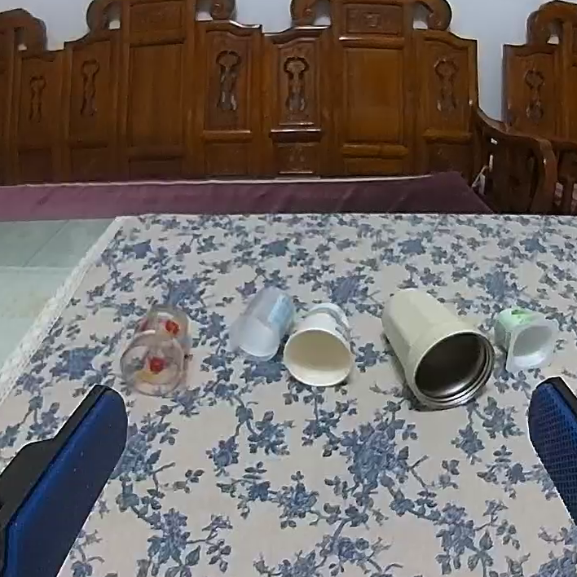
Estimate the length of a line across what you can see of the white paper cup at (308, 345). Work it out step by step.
Actual size ≈ 6.8 cm
Opposite edges: (285, 345), (350, 345)
Size in pixels = 350 − 285 = 65 px
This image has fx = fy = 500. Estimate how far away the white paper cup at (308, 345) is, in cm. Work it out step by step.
Distance from the camera = focal length × actual size / size in pixels = 500 × 6.8 / 65 = 52.3 cm
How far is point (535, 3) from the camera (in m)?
1.512
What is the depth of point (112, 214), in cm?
128.1
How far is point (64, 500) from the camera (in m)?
0.077
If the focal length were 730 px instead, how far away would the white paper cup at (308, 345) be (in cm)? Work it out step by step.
Distance from the camera = focal length × actual size / size in pixels = 730 × 6.8 / 65 = 76.4 cm
